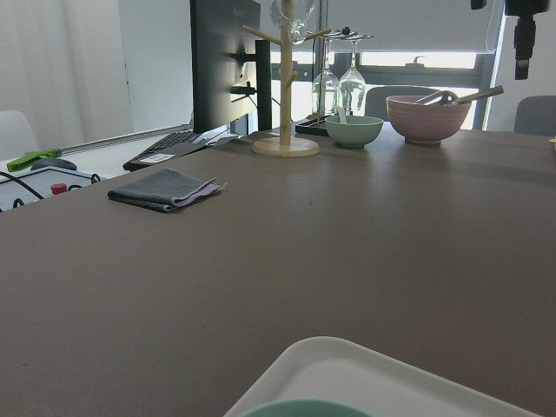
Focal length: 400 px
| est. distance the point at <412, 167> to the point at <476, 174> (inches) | 4.4 |
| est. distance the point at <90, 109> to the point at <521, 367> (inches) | 99.6 |
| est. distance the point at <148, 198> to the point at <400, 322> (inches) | 15.0 |
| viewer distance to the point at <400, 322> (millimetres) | 328 |
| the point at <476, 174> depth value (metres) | 0.725 |
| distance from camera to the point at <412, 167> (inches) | 30.1 |
